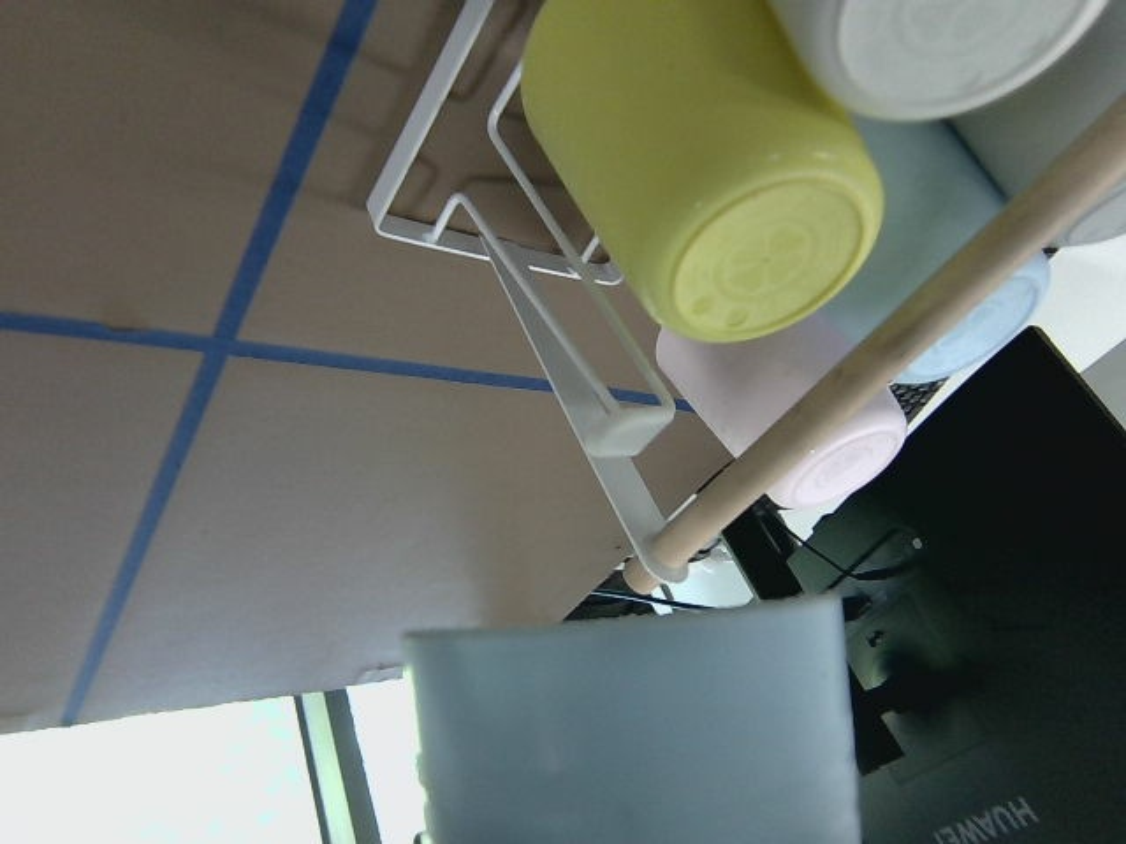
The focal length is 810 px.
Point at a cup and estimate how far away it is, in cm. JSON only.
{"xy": [725, 183], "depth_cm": 16.4}
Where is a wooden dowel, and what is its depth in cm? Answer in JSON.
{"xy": [1088, 167], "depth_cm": 17.8}
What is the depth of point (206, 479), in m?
0.425
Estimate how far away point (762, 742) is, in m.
0.099
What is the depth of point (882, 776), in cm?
69.8
